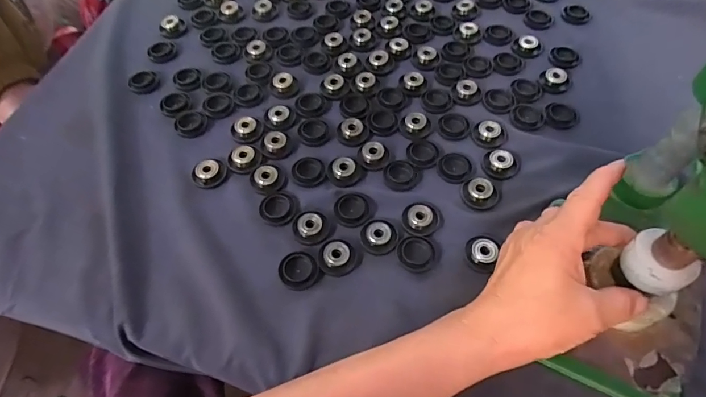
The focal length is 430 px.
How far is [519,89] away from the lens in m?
0.463

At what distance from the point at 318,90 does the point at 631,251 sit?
0.331 metres

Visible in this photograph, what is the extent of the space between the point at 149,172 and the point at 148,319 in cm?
14.4

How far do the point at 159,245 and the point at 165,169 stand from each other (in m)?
0.083

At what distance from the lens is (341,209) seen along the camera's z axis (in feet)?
1.283

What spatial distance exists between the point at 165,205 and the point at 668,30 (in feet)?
1.924

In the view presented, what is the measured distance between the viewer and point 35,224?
38.9 centimetres

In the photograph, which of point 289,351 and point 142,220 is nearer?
point 289,351

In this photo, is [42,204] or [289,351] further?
[42,204]

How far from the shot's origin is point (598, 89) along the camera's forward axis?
0.467 meters

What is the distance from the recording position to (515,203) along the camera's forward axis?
0.393 m

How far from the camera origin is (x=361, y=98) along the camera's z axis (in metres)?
0.466

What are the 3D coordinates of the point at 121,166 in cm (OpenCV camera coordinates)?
(-22.4, -3.1, 41.8)

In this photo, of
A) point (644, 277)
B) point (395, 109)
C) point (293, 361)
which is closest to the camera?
point (644, 277)

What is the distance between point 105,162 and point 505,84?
41.8 centimetres

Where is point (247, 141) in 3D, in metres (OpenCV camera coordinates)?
(-0.106, -0.057, 0.434)

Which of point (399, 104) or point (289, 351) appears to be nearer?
point (289, 351)

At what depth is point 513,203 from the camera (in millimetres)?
394

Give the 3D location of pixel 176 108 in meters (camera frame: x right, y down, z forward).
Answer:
(-0.187, -0.095, 0.458)

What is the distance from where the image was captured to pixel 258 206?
0.396 meters

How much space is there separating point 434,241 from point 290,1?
1.228 feet

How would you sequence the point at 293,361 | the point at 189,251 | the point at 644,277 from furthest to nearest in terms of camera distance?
1. the point at 189,251
2. the point at 293,361
3. the point at 644,277

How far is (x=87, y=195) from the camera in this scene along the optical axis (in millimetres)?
404
